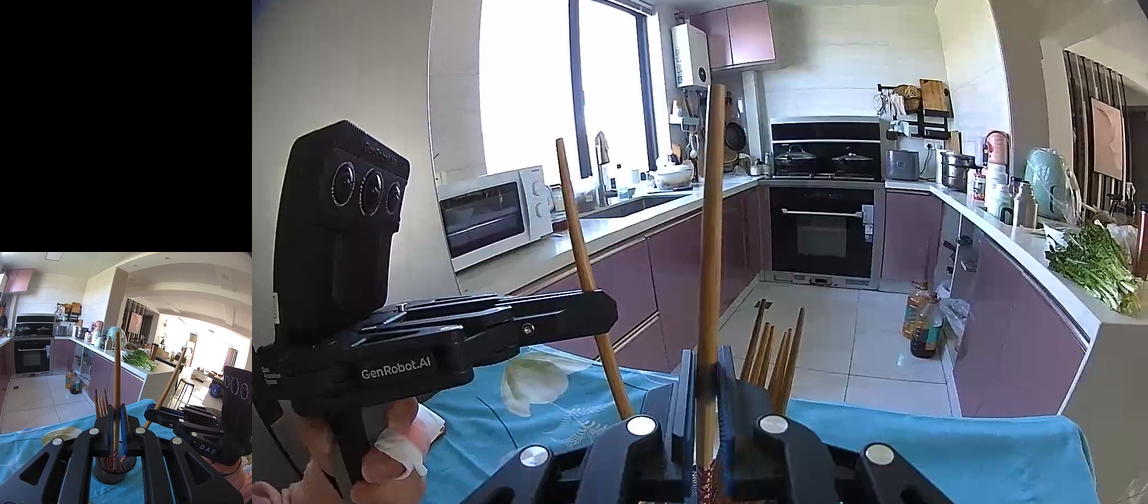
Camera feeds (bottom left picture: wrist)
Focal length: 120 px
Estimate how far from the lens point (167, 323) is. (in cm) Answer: 463.0 cm
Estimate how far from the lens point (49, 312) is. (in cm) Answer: 194.8 cm
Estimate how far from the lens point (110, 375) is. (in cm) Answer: 116.4 cm
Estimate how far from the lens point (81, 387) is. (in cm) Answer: 182.8 cm
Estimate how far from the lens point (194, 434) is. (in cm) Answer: 10.1 cm
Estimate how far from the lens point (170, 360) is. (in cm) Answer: 247.7 cm
